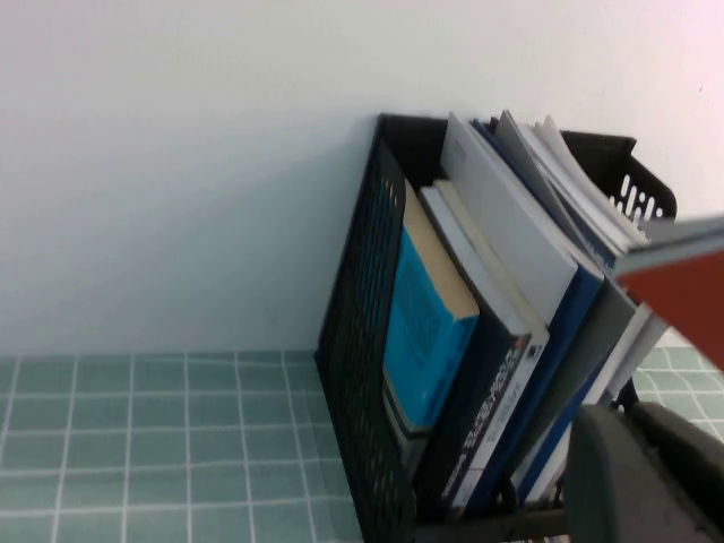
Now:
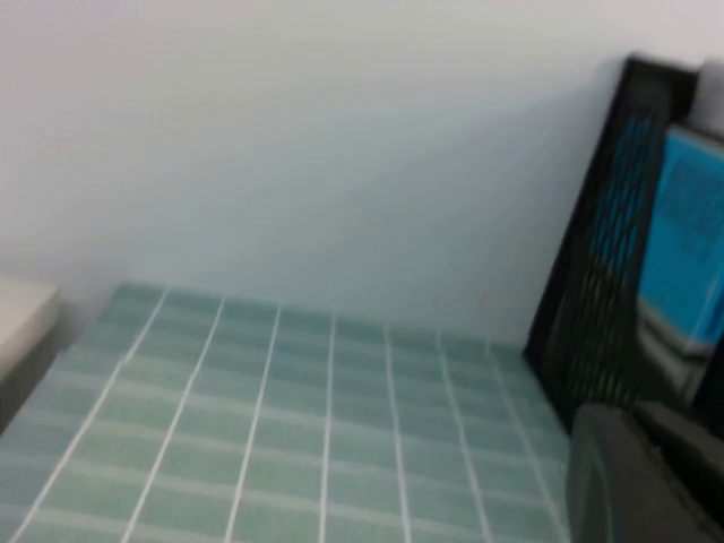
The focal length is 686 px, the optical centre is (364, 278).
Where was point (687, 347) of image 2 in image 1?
[411, 428]
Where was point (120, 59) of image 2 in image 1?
out of view
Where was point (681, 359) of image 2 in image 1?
[406, 437]
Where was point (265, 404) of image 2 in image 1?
[64, 499]
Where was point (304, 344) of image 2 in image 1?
[103, 405]
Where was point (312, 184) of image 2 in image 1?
[85, 256]
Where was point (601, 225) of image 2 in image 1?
[362, 276]
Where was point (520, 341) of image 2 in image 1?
[312, 345]
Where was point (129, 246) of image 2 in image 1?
out of view
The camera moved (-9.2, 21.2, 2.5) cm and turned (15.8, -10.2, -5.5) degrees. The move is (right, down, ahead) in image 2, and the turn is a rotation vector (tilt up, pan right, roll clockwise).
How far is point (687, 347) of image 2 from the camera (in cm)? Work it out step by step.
Match in image 1: (411, 428)
Lens distortion: small
Without the rotation = (411, 428) rotated by (-15.8, 10.2, 5.5) degrees = (523, 664)
Disparity in y = 664 − 347 = 317 px
Pixels from centre = 664 − 278 = 386 px
Depth = (focal length × move down − pixels from centre × move ahead) ÷ disparity = (686 × 21.2 − 386 × 2.5) ÷ 317 = (14543.2 − 965) ÷ 317 = 13578.2 ÷ 317 = 42.8 cm
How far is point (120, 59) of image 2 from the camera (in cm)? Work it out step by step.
Match in image 1: out of view, so can't triangulate
Depth ≈ 53.3 cm
